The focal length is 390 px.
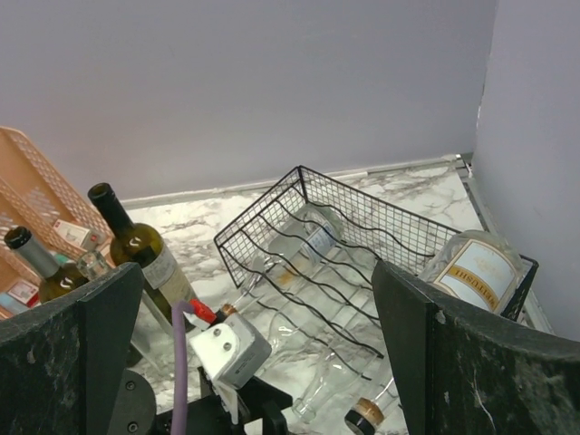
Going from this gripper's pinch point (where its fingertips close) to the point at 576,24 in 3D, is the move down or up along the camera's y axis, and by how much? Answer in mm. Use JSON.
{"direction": "up", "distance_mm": 242}

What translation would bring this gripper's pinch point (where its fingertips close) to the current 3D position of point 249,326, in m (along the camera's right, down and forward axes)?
(-0.019, 0.062, 0.146)

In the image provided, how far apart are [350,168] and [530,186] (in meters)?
0.354

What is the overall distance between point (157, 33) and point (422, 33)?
0.452 metres

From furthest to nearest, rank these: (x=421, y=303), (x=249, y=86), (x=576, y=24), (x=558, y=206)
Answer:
(x=249, y=86), (x=558, y=206), (x=576, y=24), (x=421, y=303)

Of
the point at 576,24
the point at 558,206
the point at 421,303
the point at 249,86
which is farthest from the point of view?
the point at 249,86

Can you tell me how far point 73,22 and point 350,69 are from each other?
1.586 ft

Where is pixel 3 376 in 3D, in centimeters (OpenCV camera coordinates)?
(-5.2, 2.9, 6.8)

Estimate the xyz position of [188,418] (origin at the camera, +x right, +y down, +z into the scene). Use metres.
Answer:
(-0.082, 0.160, 0.307)

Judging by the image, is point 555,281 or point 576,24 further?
point 555,281

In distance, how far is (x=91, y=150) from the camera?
83.8 cm

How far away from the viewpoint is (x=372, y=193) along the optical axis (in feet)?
2.634

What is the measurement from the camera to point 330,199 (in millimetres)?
799

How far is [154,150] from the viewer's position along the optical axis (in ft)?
2.748

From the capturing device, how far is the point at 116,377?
0.394 feet

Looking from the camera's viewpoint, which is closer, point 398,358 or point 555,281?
point 398,358

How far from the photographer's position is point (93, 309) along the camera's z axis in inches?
4.11

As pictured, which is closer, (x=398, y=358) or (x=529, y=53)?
(x=398, y=358)

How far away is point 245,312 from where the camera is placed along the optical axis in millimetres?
655

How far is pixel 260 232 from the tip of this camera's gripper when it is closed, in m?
0.635

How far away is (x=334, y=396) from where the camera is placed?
21.11 inches

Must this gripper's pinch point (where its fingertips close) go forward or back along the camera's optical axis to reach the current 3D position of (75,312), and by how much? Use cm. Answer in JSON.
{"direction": "back", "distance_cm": 5.3}

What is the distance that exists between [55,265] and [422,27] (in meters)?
0.666

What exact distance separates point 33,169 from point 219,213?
38.8 cm

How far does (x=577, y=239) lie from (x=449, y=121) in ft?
1.179

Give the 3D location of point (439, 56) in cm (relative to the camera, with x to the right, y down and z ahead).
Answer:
(26.1, -28.2, 70.0)

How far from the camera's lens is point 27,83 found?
28.59 inches
